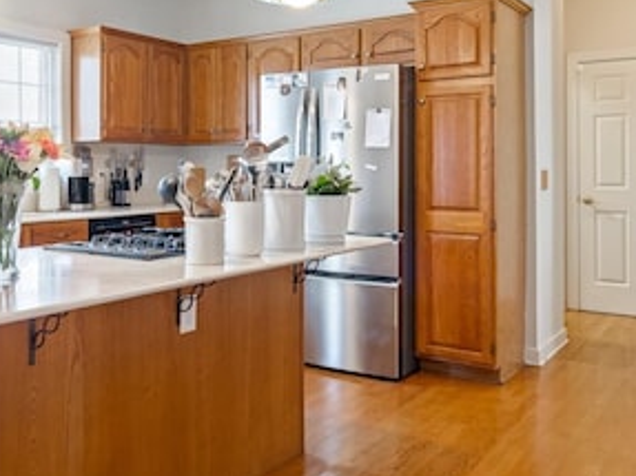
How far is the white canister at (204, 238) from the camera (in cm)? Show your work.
Edges: (204, 216), (204, 266)
Physical size ≈ 15.8 cm
Size in pixels = 266 - 216 = 50 px
Focal length ≈ 740 px
Distance from the camera = focal length × physical size / size in pixels = 740 × 15.8 / 50 = 233.8 cm
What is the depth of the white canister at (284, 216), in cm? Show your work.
Edges: (284, 188), (284, 252)
Physical size ≈ 22.8 cm
Size in pixels = 252 - 188 = 64 px
Distance from the camera = focal length × physical size / size in pixels = 740 × 22.8 / 64 = 263.6 cm
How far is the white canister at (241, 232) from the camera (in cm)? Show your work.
Edges: (242, 200), (242, 258)
Physical size ≈ 19.5 cm
Size in pixels = 258 - 200 = 58 px
Distance from the camera = focal length × physical size / size in pixels = 740 × 19.5 / 58 = 248.8 cm
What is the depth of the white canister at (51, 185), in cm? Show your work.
Edges: (49, 160), (49, 211)
Physical size ≈ 33.8 cm
Size in pixels = 211 - 160 = 51 px
Distance from the camera = focal length × physical size / size in pixels = 740 × 33.8 / 51 = 490.4 cm
